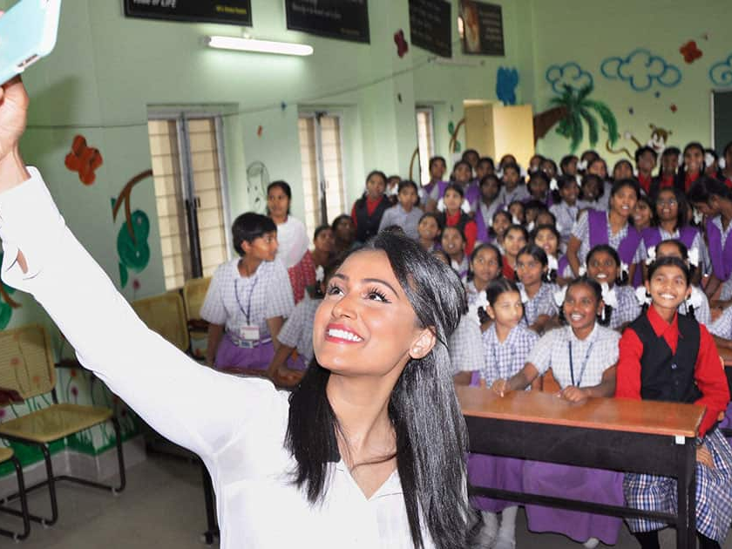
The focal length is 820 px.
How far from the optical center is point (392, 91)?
872 centimetres

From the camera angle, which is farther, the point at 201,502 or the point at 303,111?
the point at 303,111

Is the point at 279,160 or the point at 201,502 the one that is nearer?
the point at 201,502

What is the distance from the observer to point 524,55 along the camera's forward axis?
1314cm

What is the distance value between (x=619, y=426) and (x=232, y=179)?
15.5 feet

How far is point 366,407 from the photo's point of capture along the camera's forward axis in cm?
130

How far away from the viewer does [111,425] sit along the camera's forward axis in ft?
16.5

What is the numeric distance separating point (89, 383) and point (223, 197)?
2.34m

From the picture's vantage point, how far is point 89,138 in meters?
4.85

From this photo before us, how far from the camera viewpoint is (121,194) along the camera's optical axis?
5.35 metres

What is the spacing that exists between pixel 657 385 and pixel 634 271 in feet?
6.80

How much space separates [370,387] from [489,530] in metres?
2.66

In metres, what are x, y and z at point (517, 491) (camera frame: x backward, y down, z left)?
(-3.68, 0.98, -0.68)

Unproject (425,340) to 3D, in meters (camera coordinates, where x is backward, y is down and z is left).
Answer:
(-1.33, 0.11, -0.10)

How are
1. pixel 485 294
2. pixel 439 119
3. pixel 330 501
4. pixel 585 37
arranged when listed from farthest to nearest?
pixel 585 37, pixel 439 119, pixel 485 294, pixel 330 501

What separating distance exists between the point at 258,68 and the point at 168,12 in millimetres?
1193

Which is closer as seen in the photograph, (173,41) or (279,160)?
(173,41)

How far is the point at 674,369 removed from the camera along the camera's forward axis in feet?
11.0

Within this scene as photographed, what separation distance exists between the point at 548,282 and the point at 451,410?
11.8 feet

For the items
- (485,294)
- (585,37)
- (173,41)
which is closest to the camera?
(485,294)

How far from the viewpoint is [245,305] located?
4257mm

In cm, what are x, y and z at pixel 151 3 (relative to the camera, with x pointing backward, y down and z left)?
(-580, -191, 152)

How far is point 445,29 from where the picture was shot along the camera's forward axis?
35.1 feet
